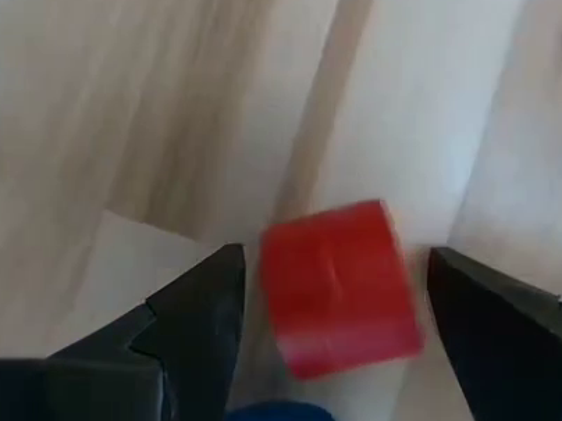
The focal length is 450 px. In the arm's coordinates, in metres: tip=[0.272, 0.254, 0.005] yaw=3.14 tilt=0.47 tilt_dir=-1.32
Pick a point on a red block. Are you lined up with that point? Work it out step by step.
Red block: at (341, 286)
Where the gripper would land: (340, 264)
Gap right in the picture ≈ 0.000 m
Gap up in the picture ≈ -0.003 m
Picture right, in the arm's axes = (cos(yaw), sin(yaw)) = (cos(3.14), sin(3.14)) = (-1.000, 0.002)
Picture up, in the arm's axes = (-sin(yaw), cos(yaw)) = (-0.002, -1.000)
Move = gap right × picture right + gap up × picture up = 0.000 × (-1.000, 0.002) + (-0.003) × (-0.002, -1.000) = (0.000, 0.003) m
Target = tip + move = (0.272, 0.254) + (0.000, 0.003) = (0.272, 0.257) m
Length of the move = √(0.000² + 0.003²) = 0.003 m
Lined up (within 0.02 m)? 0.003 < 0.02, so yes
